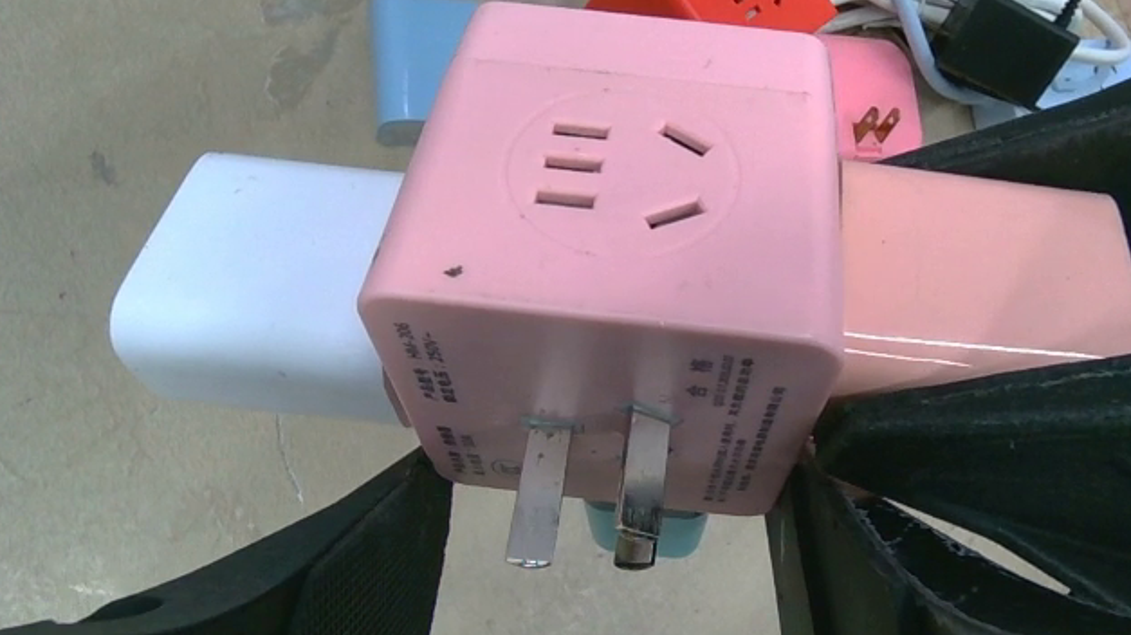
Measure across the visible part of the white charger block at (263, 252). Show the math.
True size ≈ 3.8 cm
Opposite edges: (250, 408), (272, 160)
Size in pixels = √((272 − 250)² + (408 − 160)²) = 249 px
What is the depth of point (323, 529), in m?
0.100
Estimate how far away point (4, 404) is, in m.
0.209
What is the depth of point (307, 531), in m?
0.099
